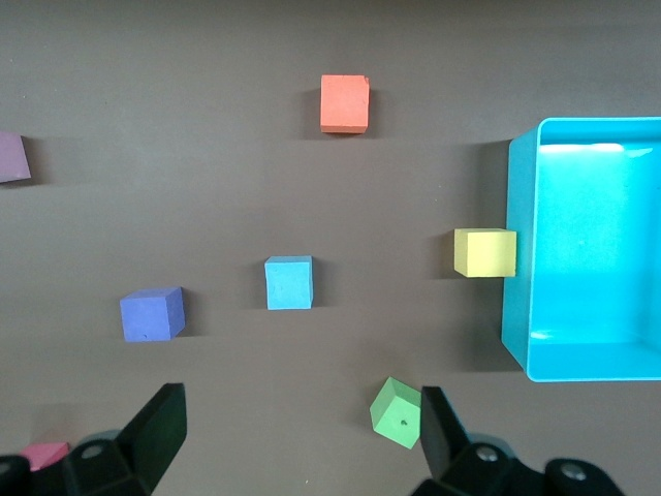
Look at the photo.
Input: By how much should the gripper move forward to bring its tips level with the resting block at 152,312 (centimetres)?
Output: Roughly 36 centimetres ahead of the tips.
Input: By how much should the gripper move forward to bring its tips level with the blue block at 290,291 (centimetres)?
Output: Roughly 36 centimetres ahead of the tips.
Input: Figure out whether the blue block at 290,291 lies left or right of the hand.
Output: Left, as far as I can tell.
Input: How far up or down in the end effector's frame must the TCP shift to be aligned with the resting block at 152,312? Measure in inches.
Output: It's 3 inches down in the gripper's frame.
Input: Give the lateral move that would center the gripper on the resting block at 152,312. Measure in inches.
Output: Estimate: 9 inches left.
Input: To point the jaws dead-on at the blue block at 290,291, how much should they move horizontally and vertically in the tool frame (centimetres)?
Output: Move 4 centimetres left and 4 centimetres down.
